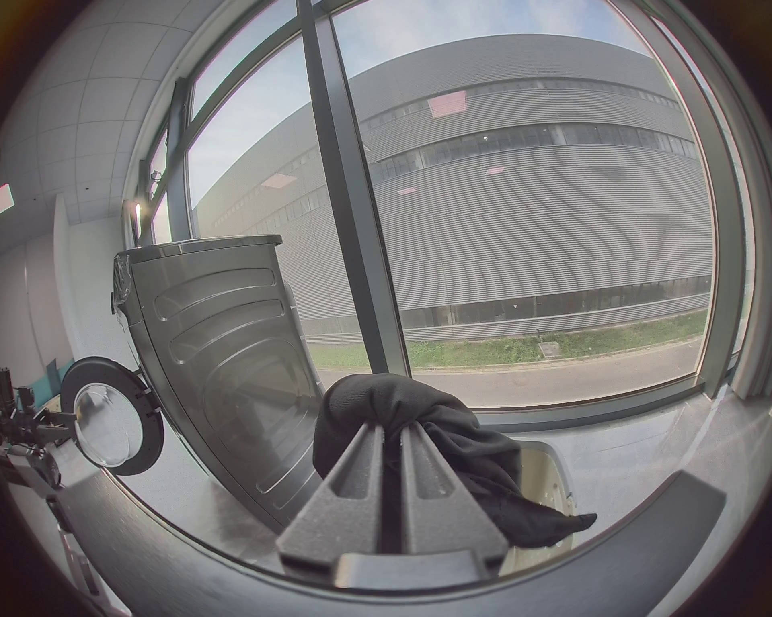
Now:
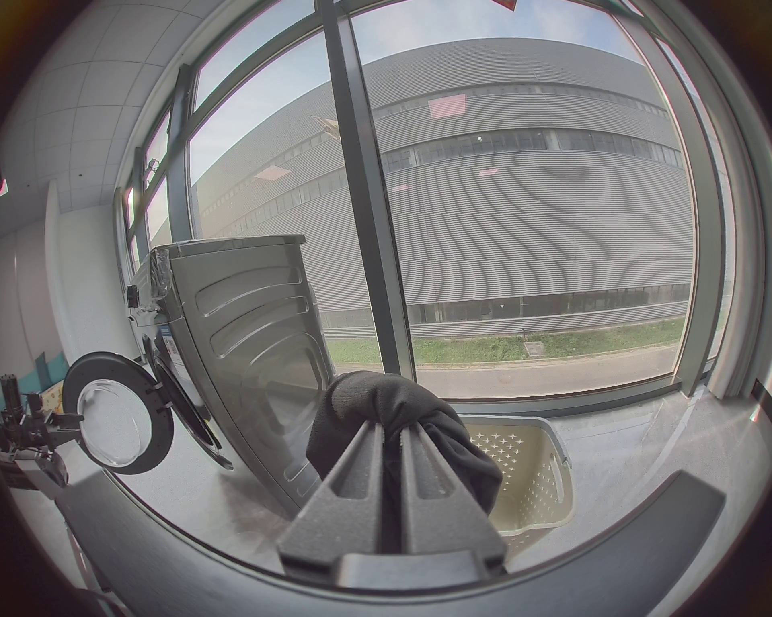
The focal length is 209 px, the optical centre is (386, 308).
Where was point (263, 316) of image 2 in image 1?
[230, 321]
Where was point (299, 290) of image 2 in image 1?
[275, 293]
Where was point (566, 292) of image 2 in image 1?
[580, 289]
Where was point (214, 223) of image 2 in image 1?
[211, 230]
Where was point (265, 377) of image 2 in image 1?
[232, 385]
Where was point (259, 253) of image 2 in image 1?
[226, 255]
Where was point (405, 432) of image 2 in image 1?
on the gripper
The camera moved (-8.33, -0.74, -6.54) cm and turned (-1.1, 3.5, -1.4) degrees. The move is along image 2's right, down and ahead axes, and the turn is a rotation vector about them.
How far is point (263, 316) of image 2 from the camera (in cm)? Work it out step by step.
Match in image 1: (230, 321)
Lens distortion: too large to triangulate
Depth by eye ~ 42.9 cm
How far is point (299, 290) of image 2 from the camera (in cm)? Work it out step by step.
Match in image 1: (275, 293)
Lens distortion: too large to triangulate
Depth by eye ~ 55.2 cm
